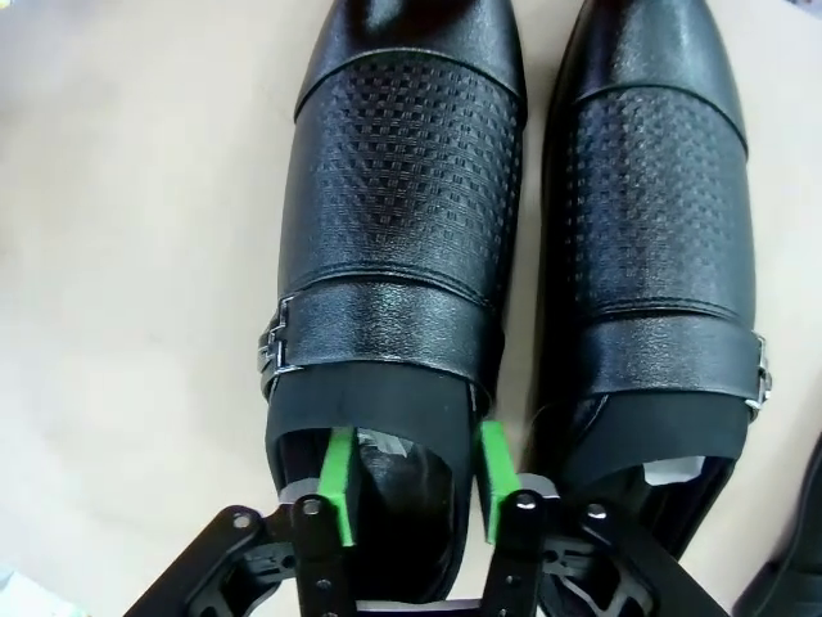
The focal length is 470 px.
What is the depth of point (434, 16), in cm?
13.0
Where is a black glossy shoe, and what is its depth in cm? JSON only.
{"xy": [383, 337], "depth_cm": 11.5}
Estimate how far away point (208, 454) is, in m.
0.247
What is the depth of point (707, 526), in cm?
23.0
